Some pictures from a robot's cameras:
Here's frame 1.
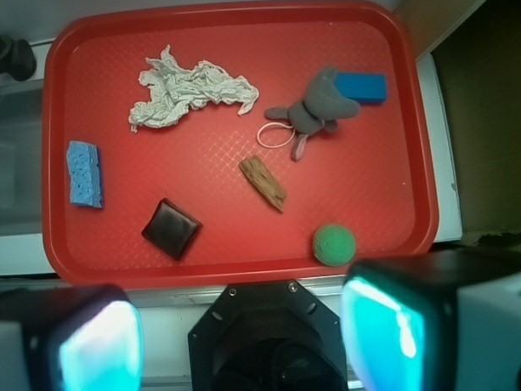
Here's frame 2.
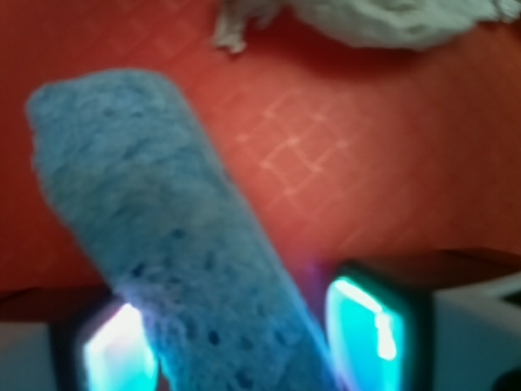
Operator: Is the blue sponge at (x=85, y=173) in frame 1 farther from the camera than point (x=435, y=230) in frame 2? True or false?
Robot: true
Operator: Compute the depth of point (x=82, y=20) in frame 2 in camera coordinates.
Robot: 2.5 inches
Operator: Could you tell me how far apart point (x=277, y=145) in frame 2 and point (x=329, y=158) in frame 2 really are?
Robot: 0.5 inches
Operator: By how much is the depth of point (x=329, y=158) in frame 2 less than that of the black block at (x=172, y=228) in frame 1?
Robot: 7.5 inches
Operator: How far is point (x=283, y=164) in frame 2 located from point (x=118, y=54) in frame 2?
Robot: 1.9 inches
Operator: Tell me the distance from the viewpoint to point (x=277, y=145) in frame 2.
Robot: 2.7 inches
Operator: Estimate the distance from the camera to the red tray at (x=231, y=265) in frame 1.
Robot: 10.9 inches
